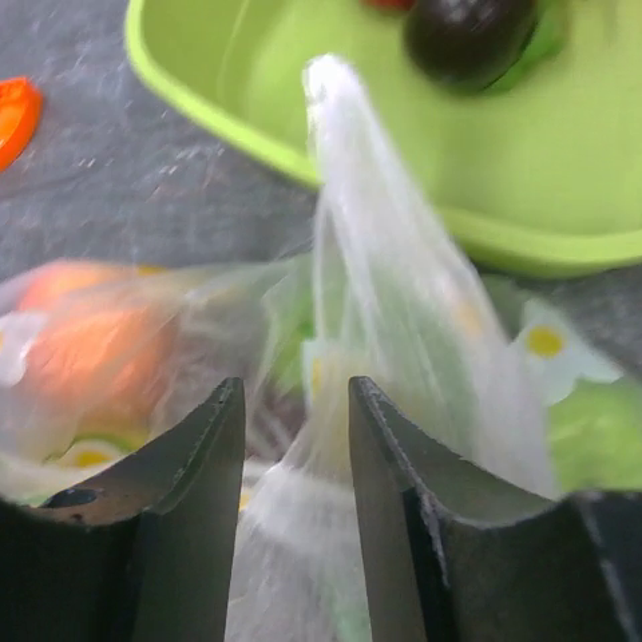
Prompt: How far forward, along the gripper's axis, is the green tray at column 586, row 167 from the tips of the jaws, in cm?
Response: 13.7 centimeters.

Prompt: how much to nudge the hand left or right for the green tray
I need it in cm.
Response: 12.9 centimeters right.

